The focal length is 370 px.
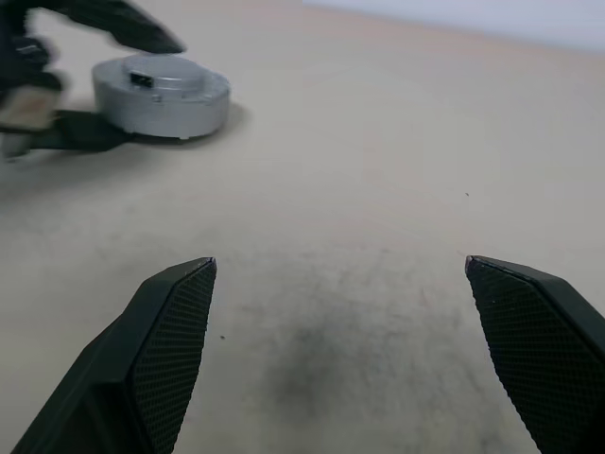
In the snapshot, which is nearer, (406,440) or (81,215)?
(406,440)

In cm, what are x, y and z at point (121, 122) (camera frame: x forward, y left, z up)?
(22.4, 10.9, 6.5)

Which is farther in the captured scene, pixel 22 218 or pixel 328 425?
pixel 22 218

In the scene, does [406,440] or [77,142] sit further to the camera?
[77,142]

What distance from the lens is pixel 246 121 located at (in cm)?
28.0

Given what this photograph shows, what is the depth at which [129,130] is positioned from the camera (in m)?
0.226

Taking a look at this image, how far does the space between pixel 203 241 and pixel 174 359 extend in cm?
11.0

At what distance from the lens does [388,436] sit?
4.83 inches

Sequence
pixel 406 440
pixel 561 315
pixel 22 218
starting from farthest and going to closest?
1. pixel 22 218
2. pixel 406 440
3. pixel 561 315

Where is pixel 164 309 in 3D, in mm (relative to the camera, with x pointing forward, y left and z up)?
(70, 26, -15)

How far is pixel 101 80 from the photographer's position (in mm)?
214

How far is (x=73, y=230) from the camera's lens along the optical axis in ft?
0.573

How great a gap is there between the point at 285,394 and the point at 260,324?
1.19 inches

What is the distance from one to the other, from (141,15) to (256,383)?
200 mm

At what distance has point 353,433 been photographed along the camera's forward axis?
123mm

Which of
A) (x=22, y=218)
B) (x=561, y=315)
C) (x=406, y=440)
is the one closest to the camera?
(x=561, y=315)

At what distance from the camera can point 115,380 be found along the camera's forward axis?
0.056m

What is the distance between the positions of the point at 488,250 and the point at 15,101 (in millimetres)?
236

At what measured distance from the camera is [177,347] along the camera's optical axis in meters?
0.075

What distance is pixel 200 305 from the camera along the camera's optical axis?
9.3cm

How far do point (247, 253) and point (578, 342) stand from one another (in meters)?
0.136

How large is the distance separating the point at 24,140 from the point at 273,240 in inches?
5.37

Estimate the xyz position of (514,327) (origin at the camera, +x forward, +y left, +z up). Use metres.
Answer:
(0.081, -0.047, -0.021)
